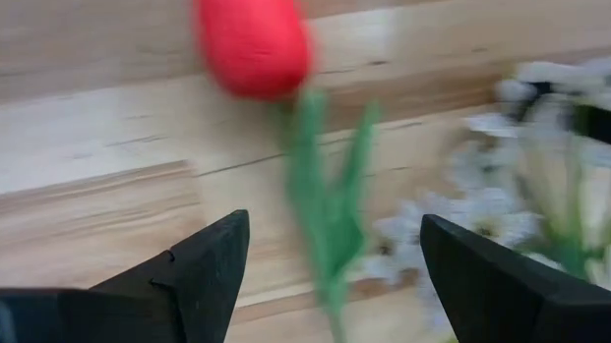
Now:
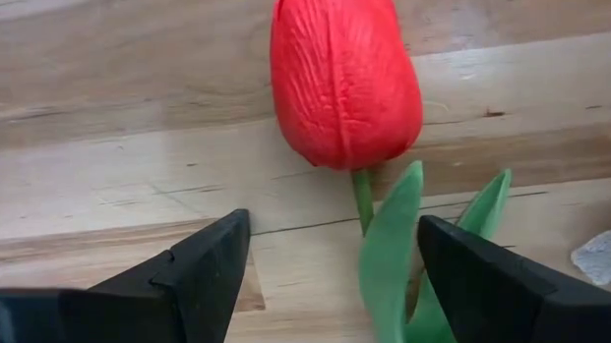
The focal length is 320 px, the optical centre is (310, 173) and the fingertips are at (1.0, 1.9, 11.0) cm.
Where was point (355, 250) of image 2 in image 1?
[282, 182]
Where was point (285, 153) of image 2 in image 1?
[215, 104]
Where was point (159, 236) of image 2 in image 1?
[113, 185]
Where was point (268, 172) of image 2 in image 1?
[202, 120]
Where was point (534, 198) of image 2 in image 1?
[404, 129]
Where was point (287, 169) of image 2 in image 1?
[218, 117]
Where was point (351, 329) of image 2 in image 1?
[286, 252]
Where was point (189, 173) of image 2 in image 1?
[137, 125]
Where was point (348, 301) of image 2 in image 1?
[281, 228]
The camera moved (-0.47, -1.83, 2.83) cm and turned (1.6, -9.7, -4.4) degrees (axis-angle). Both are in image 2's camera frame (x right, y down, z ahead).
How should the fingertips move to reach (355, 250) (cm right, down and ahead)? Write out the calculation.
In image 1: (282, 182)
Lens distortion: small
Corrected for the turn = (282, 182) rotated by (-1.6, 9.7, 4.4) degrees = (335, 191)
Disparity in y = 191 − 250 = -59 px
Pixels from centre = 191 − 173 = 18 px
Depth = (focal length × move down − pixels from centre × move ahead) ÷ disparity = (320 × (-1.83) − 18 × 2.83) ÷ (-59) = (-585.6 − 50.94) ÷ (-59) = -636.54 ÷ (-59) = 10.8 cm
Right of the camera = (x − centre x) × depth ÷ focal length = (355 − 310) × 10.8 ÷ 320 = 1.5 cm
Down from the camera = (y − centre y) × depth ÷ focal length = (250 − 173) × 10.8 ÷ 320 = 2.6 cm
From the fingertips = (right, down, depth) − fingertips = (1.5, 2.6, 10.8) − (1.0, 1.9, 11.0) = (0.5, 0.7, -0.2) cm
Is that point where the fingertips would close? yes
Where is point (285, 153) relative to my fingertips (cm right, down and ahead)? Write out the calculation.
In image 1: (215, 104)
Lens distortion: small
Corrected for the turn = (215, 104) rotated by (-1.6, 9.7, 4.4) degrees = (277, 111)
Disparity in y = 111 − 153 = -42 px
Pixels from centre = 111 − 173 = -62 px
Depth = (focal length × move down − pixels from centre × move ahead) ÷ disparity = (320 × (-1.83) − (-62) × 2.83) ÷ (-42) = (-585.6 − (-175.46)) ÷ (-42) = -410.14 ÷ (-42) = 9.8 cm
Right of the camera = (x − centre x) × depth ÷ focal length = (285 − 310) × 9.8 ÷ 320 = -0.8 cm
Down from the camera = (y − centre y) × depth ÷ focal length = (153 − 173) × 9.8 ÷ 320 = -0.6 cm
From the fingertips = (right, down, depth) − fingertips = (-0.8, -0.6, 9.8) − (1.0, 1.9, 11.0) = (-1.8, -2.5, -1.2) cm
Is that point where the fingertips would close? no
